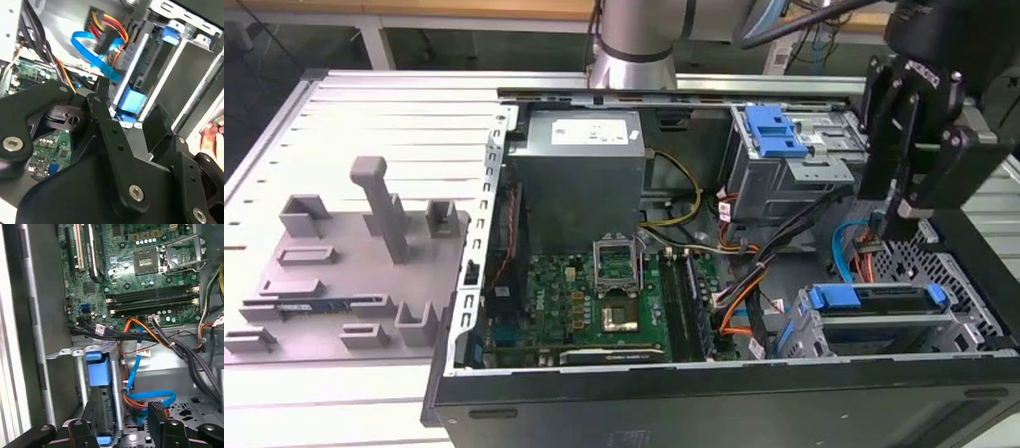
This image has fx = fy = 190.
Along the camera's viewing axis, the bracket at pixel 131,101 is 21.9 centimetres out.
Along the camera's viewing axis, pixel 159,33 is 18.9 centimetres out.
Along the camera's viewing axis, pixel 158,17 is 18.7 centimetres out.
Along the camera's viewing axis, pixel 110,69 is 16.0 centimetres out.
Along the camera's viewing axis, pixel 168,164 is 9.7 centimetres out.
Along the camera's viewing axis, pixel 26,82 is 32.8 centimetres out.
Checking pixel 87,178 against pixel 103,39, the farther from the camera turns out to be pixel 103,39.
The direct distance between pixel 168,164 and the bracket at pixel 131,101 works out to 12.8 centimetres.
